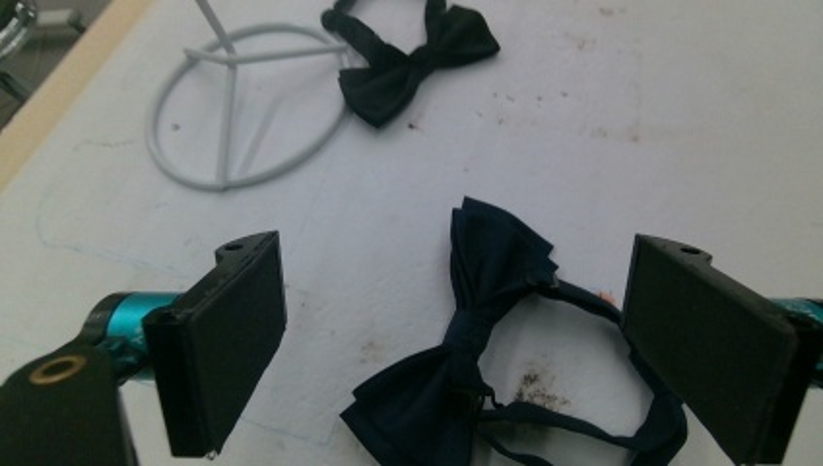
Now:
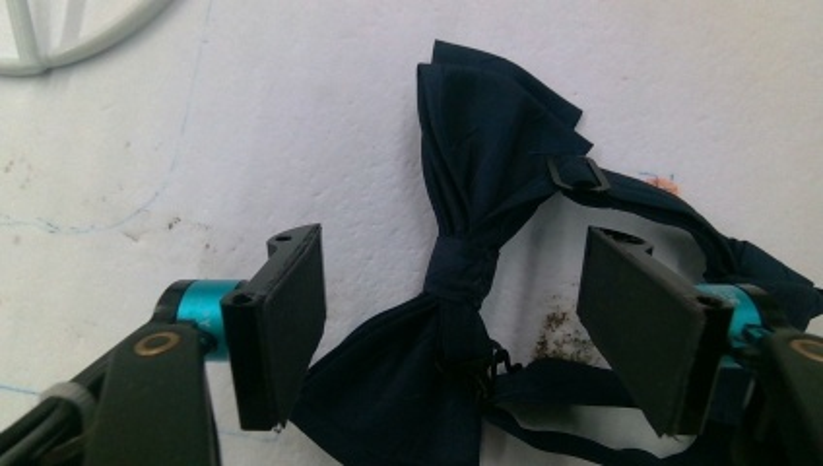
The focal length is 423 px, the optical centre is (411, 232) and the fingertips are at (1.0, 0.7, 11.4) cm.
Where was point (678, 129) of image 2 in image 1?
[615, 263]
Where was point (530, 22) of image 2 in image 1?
[524, 191]
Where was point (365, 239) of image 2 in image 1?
[408, 312]
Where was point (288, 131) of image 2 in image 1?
[367, 238]
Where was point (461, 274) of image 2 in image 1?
[467, 332]
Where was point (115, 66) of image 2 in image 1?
[266, 190]
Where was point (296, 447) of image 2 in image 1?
[340, 450]
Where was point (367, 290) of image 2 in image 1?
[405, 345]
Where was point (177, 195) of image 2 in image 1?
[290, 270]
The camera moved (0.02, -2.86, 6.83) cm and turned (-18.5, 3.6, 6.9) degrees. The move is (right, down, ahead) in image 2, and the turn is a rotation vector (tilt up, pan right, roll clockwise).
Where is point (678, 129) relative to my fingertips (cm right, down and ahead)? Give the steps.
Match in image 1: (615, 263)
Lens distortion: small
Corrected for the turn = (615, 263) rotated by (18.5, -3.6, -6.9) degrees = (584, 102)
Parallax in x = 584 - 678 = -94 px
Pixels from centre = 584 - 411 = 173 px
Depth = (focal length · move right - pixels from centre · move ahead) / parallax = (423 · 0.02 - 173 · 6.83) / (-94) = (8.46 - 1181.59) / (-94) = -1173.13 / (-94) = 12.5 cm
Right of the camera = (x - centre x) · depth / focal length = (678 - 411) · 12.5 / 423 = 7.9 cm
Down from the camera = (y - centre y) · depth / focal length = (129 - 232) · 12.5 / 423 = -3.0 cm
From the fingertips = (right, down, depth) - fingertips = (7.9, -3.0, 12.5) - (1.0, 0.7, 11.4) = (6.9, -3.7, 1.1) cm
Between the fingers? no
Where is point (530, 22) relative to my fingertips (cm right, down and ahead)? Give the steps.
Match in image 1: (524, 191)
Lens distortion: small
Corrected for the turn = (524, 191) rotated by (18.5, -3.6, -6.9) degrees = (490, 32)
Parallax in x = 490 - 530 = -40 px
Pixels from centre = 490 - 411 = 79 px
Depth = (focal length · move right - pixels from centre · move ahead) / parallax = (423 · 0.02 - 79 · 6.83) / (-40) = (8.46 - 539.57) / (-40) = -531.11 / (-40) = 13.3 cm
Right of the camera = (x - centre x) · depth / focal length = (530 - 411) · 13.3 / 423 = 3.7 cm
Down from the camera = (y - centre y) · depth / focal length = (22 - 232) · 13.3 / 423 = -6.6 cm
From the fingertips = (right, down, depth) - fingertips = (3.7, -6.6, 13.3) - (1.0, 0.7, 11.4) = (2.7, -7.3, 1.9) cm
Between the fingers? no
